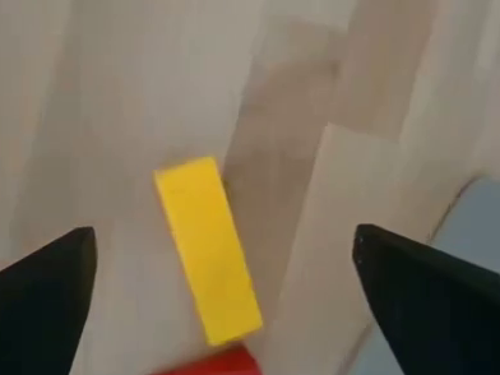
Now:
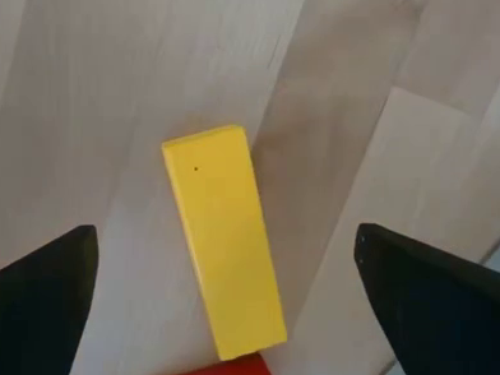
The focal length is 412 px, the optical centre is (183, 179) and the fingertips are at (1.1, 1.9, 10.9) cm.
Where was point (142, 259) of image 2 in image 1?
[141, 268]
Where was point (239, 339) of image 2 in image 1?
[224, 327]
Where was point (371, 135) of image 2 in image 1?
[314, 162]
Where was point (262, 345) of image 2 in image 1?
[242, 330]
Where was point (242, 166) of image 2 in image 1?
[216, 187]
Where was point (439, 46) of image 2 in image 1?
[356, 91]
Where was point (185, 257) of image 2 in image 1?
[176, 262]
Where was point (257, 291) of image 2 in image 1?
[235, 285]
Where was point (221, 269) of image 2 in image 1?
[206, 271]
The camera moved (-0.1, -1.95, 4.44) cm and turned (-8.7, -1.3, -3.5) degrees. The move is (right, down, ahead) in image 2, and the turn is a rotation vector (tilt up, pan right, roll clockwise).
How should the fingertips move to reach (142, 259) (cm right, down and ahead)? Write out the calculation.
Match in image 1: (141, 268)
Lens distortion: small
Corrected for the turn = (141, 268) rotated by (8.7, 1.3, 3.5) degrees = (148, 202)
Parallax in y = 202 - 259 = -57 px
Pixels from centre = 202 - 179 = 23 px
Depth = (focal length · move down - pixels from centre · move ahead) / parallax = (412 · (-1.95) - 23 · 4.44) / (-57) = (-803.4 - 102.12) / (-57) = -905.52 / (-57) = 15.9 cm
Right of the camera = (x - centre x) · depth / focal length = (142 - 183) · 15.9 / 412 = -1.6 cm
Down from the camera = (y - centre y) · depth / focal length = (259 - 179) · 15.9 / 412 = 3.1 cm
From the fingertips = (right, down, depth) - fingertips = (-1.6, 3.1, 15.9) - (1.1, 1.9, 10.9) = (-2.7, 1.2, 5.0) cm
If I closed now, would that point be between the fingertips? no
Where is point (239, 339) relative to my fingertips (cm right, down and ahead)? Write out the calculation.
Match in image 1: (224, 327)
Lens distortion: small
Corrected for the turn = (224, 327) rotated by (8.7, 1.3, 3.5) degrees = (225, 262)
Parallax in y = 262 - 339 = -77 px
Pixels from centre = 262 - 179 = 83 px
Depth = (focal length · move down - pixels from centre · move ahead) / parallax = (412 · (-1.95) - 83 · 4.44) / (-77) = (-803.4 - 368.52) / (-77) = -1171.92 / (-77) = 15.2 cm
Right of the camera = (x - centre x) · depth / focal length = (239 - 183) · 15.2 / 412 = 2.1 cm
Down from the camera = (y - centre y) · depth / focal length = (339 - 179) · 15.2 / 412 = 5.9 cm
From the fingertips = (right, down, depth) - fingertips = (2.1, 5.9, 15.2) - (1.1, 1.9, 10.9) = (1.0, 4.0, 4.3) cm
If I closed now, would that point be between the fingertips? no
